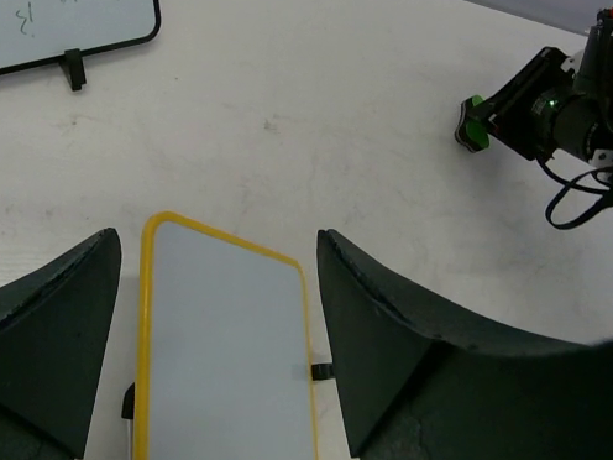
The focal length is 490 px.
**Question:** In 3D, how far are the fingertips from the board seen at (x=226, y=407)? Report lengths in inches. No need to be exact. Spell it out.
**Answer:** Seven inches.

